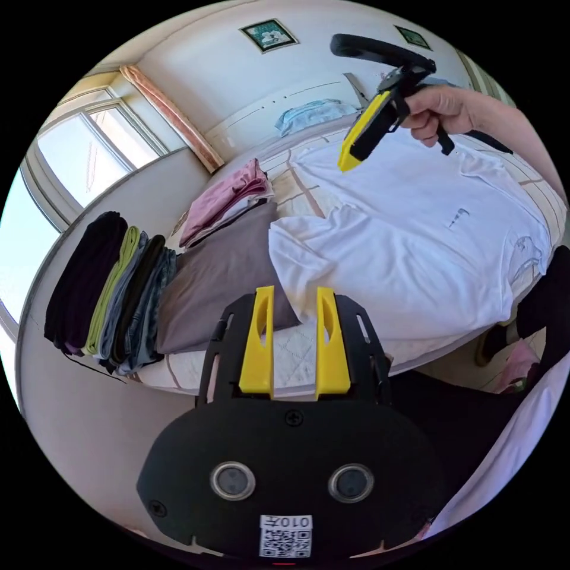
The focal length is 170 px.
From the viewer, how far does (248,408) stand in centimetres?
4.9

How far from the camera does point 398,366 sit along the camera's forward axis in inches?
6.00

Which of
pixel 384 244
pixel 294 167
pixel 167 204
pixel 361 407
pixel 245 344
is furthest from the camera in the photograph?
pixel 167 204

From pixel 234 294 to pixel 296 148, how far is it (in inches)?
34.15

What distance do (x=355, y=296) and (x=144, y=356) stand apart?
1.430ft

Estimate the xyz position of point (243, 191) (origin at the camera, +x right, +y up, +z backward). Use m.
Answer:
(-0.103, 0.237, -0.350)

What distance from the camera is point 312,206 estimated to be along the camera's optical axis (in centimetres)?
29.9

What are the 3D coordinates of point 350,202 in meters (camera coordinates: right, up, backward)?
(0.109, 0.152, -0.253)

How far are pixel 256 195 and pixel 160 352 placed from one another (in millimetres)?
406

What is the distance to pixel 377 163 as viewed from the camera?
11.51 inches

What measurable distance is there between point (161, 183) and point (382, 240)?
1.574 metres

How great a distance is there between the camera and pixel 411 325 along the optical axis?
0.485 feet

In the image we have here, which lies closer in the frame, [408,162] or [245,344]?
[245,344]

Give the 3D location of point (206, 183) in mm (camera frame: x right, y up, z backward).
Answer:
(-824, 1102, -1395)

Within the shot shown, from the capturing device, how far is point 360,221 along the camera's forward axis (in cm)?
21.2

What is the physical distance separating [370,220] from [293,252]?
124mm

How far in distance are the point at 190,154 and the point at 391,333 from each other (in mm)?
2164

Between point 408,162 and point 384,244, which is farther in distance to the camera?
point 408,162

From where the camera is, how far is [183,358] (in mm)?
274

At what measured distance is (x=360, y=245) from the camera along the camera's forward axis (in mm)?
202

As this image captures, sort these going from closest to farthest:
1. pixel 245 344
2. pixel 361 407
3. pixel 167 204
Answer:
pixel 361 407
pixel 245 344
pixel 167 204

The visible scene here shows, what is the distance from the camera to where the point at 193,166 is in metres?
1.264

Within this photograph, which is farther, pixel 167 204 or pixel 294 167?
pixel 167 204
